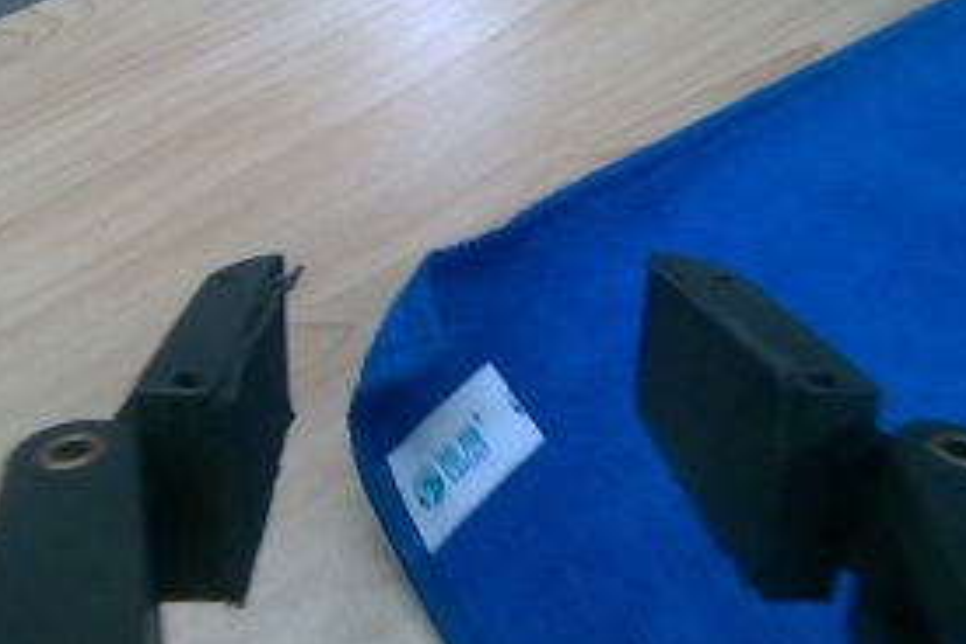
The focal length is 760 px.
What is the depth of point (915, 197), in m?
0.194
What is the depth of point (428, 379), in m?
0.156
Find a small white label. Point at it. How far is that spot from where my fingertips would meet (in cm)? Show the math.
Where the fingertips would meet: pixel (451, 320), depth ~ 11.4 cm
Small white label: pixel (467, 456), depth ~ 15.6 cm
Ahead = object depth - fingertip depth = 15.6 - 11.4 = 4.2 cm
Right of the fingertips ~ 0.7 cm
Down from the fingertips ~ 3.1 cm
Straight-line distance = sqrt(ahead**2 + right**2 + down**2) = sqrt(4.2**2 + 0.7**2 + 3.1**2) = 5.3 cm
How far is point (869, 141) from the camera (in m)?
0.206
